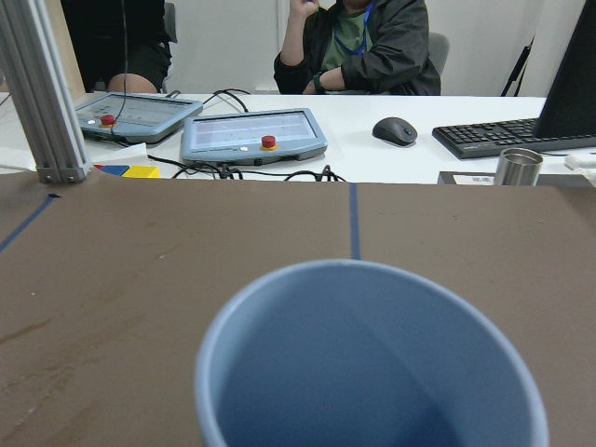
1. Which lies at a shorter distance from the camera: point (340, 47) or point (214, 170)?
A) point (214, 170)
B) point (340, 47)
A
2. Work out how far point (459, 354) is from the camera's viewpoint.
A) 56.0 cm
B) 14.9 cm
C) 28.9 cm
D) 108.5 cm
B
3. Say how far point (340, 47) is from point (388, 145).
A) 129.9 cm
B) 67.4 cm
B
4. Can you tell me which is farther away, point (388, 145) or point (233, 207)?
A) point (388, 145)
B) point (233, 207)
A
